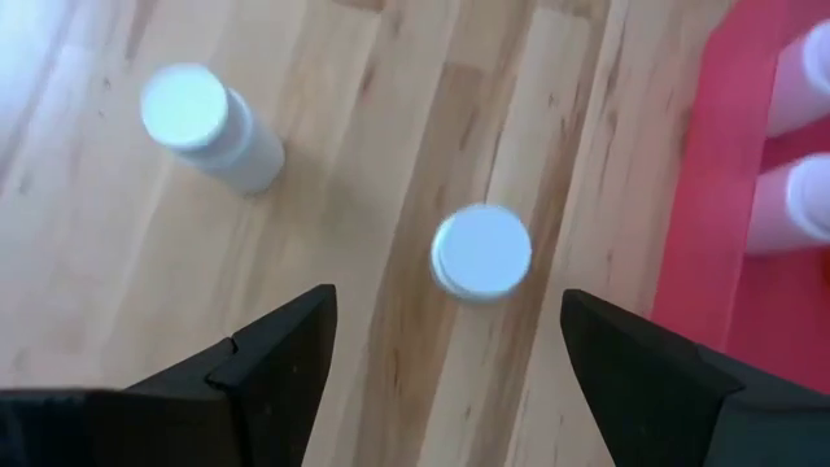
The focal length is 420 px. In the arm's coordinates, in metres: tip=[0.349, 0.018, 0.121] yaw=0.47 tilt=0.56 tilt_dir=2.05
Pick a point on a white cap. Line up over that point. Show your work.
White cap: at (483, 251)
Going straight down, the gripper lands at: (439, 319)
Gap right in the image ≈ 0.014 m
Gap up in the image ≈ 0.024 m
Image right, in the arm's axes = (cos(yaw), sin(yaw)) = (cos(0.47), sin(0.47)) = (0.892, 0.453)
Image up, in the arm's axes = (-sin(yaw), cos(yaw)) = (-0.453, 0.892)
Move = gap right × image right + gap up × image up = 0.014 × (0.892, 0.453) + 0.024 × (-0.453, 0.892) = (0.002, 0.028) m
Target = tip + move = (0.349, 0.018) + (0.002, 0.028) = (0.351, 0.046) m
Length of the move = √(0.002² + 0.028²) = 0.028 m
Lined up before the move (within 0.02 m)? 0.028 ≥ 0.02, so no
